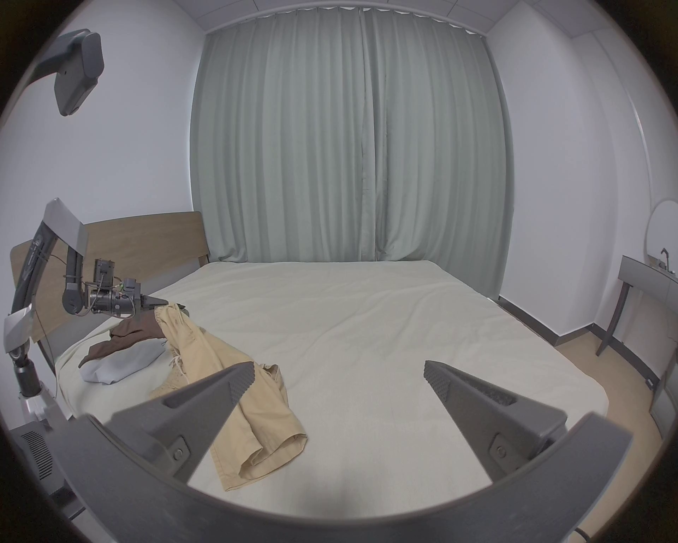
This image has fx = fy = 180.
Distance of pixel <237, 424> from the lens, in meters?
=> Roughly 0.210 meters.
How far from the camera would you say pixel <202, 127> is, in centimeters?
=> Maybe 106.7 centimeters.
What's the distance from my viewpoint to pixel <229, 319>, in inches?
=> Maybe 25.6 inches.
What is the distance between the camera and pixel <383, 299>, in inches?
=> Depth: 32.1 inches.
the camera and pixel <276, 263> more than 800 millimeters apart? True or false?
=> True.
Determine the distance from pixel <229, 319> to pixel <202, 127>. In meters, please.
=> Around 1.625 meters, point to point.
